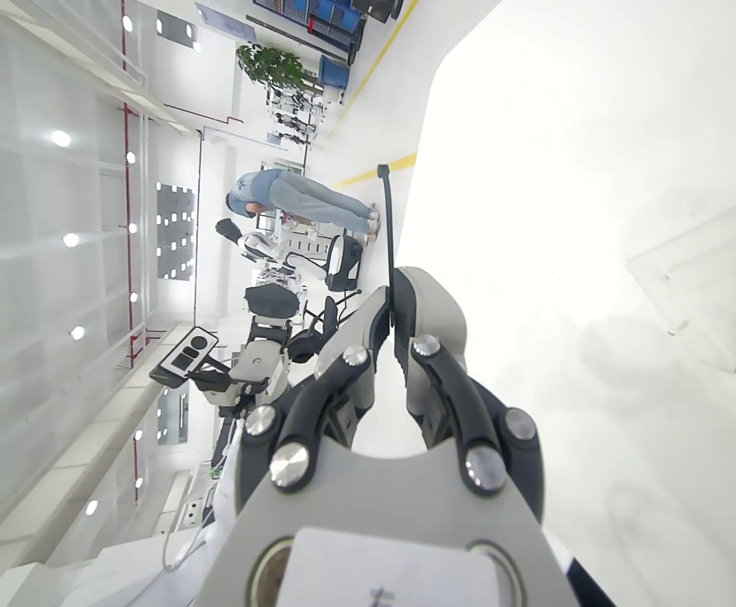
The image puts the surface at 585,304 at a depth of 223 mm.
Seen from the camera, the surface at 564,205 lies at a depth of 249 mm.
Taking depth into account, the surface at 564,205 and the surface at 292,202 are 2221 mm apart.
The image puts the surface at 653,127 at a depth of 193 mm.
In camera coordinates, the surface at 588,298 has a depth of 221 mm.
The 3D distance between the surface at 585,304 and the surface at 183,197 comes to 7668 mm.
The camera is separated from the surface at 183,197 by 5819 mm.
